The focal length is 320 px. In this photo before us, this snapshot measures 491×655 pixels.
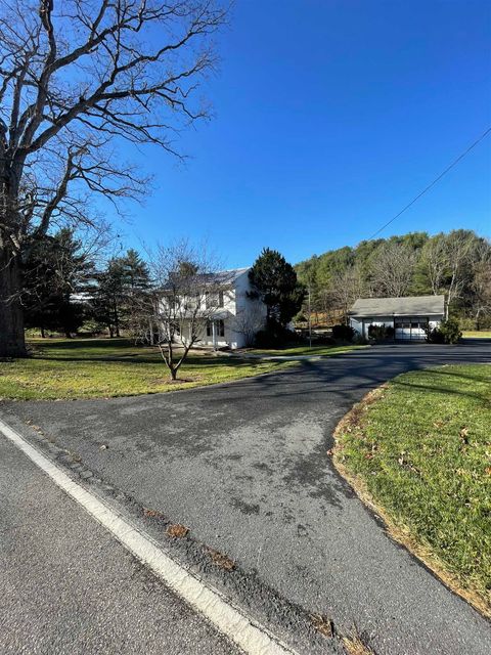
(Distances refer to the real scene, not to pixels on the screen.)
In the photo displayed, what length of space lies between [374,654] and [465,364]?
44.4 ft

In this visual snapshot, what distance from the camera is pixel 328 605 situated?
1847 mm

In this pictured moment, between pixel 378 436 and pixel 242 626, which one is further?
pixel 378 436

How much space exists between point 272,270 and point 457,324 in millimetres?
15682

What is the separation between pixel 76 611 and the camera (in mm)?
1813

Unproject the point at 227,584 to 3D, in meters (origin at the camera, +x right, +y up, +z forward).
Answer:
(-0.11, -1.61, 2.01)

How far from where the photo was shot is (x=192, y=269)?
46.0 ft

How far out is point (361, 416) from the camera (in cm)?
564

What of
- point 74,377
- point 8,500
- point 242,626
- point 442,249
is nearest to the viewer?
point 242,626

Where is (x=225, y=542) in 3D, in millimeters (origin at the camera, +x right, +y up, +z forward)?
(-149, -1612, 2406)

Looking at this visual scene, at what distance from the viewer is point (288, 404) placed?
6.52 meters

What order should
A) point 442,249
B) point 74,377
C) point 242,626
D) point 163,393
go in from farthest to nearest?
1. point 442,249
2. point 74,377
3. point 163,393
4. point 242,626

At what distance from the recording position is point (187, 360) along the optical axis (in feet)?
54.2

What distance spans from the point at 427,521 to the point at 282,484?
1295 millimetres

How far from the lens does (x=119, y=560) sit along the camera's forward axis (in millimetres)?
2213

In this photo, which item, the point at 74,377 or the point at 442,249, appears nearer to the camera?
the point at 74,377

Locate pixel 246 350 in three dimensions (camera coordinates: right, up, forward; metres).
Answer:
(0.04, -1.69, 23.64)

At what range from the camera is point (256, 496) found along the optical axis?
3.06 metres

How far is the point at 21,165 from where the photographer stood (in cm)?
1386

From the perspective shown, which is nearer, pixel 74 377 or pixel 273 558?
pixel 273 558

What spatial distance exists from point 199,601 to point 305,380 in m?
7.73

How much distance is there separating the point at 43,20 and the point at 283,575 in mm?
16796

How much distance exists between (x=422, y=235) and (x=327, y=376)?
6079cm
